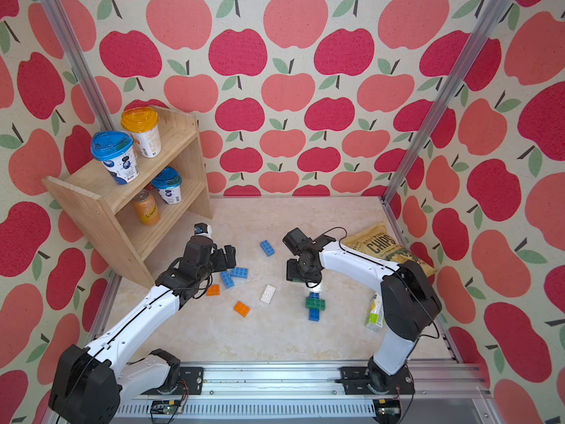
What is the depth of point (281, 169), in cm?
116.3
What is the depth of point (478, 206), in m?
0.765
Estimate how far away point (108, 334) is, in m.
0.455
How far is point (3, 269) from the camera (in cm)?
57.5
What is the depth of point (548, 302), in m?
0.584
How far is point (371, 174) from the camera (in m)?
1.182
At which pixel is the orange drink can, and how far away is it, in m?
(147, 208), 0.799 m
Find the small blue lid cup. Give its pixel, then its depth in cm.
(167, 182), 84.9 cm
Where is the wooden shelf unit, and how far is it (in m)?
(135, 224), 0.858 m
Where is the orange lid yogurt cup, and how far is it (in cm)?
(141, 121), 66.3 cm
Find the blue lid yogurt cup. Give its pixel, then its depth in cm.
(118, 154), 59.6 cm
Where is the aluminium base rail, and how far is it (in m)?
(444, 399), 0.748 m
